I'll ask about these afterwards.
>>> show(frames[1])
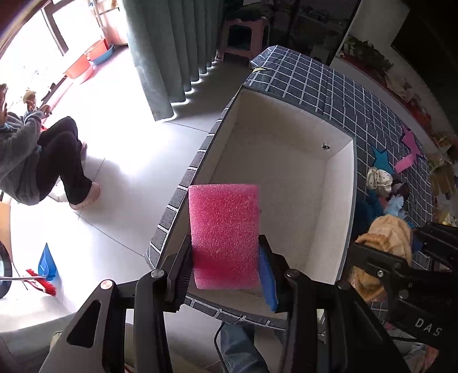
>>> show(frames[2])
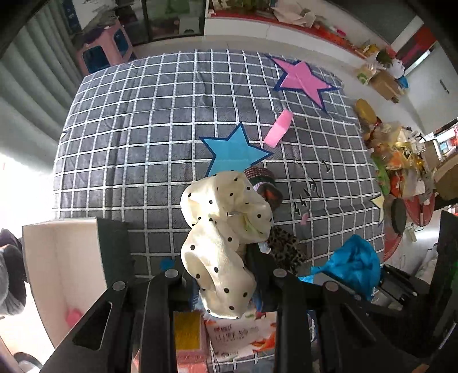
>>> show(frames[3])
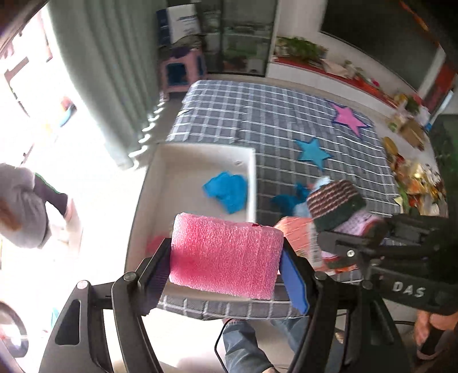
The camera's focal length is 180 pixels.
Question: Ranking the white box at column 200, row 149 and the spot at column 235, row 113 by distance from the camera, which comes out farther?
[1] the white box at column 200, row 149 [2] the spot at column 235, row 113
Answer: [2]

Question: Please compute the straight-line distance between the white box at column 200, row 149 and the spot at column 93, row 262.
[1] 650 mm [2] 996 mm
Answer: [2]

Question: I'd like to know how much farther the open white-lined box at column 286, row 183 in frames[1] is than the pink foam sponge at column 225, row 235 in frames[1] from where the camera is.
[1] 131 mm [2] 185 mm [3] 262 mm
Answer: [2]

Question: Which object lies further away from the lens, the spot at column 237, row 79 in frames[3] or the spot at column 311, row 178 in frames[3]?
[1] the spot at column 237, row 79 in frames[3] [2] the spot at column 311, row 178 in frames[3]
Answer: [1]

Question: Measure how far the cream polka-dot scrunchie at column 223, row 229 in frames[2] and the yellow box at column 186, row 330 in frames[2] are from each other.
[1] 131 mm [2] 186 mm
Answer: [2]

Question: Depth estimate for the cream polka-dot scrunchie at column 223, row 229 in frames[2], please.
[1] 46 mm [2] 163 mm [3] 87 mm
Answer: [3]

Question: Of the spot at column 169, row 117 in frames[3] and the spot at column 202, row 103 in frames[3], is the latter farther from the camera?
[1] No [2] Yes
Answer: [1]

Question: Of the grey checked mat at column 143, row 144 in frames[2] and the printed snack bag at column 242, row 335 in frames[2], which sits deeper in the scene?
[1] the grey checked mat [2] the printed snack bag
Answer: [1]

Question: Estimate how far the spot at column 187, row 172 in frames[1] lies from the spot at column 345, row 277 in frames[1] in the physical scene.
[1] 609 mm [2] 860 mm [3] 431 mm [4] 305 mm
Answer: [4]

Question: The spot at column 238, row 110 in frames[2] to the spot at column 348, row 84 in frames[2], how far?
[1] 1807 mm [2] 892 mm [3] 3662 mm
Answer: [1]

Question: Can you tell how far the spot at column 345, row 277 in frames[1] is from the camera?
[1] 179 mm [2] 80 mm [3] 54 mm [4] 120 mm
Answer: [1]

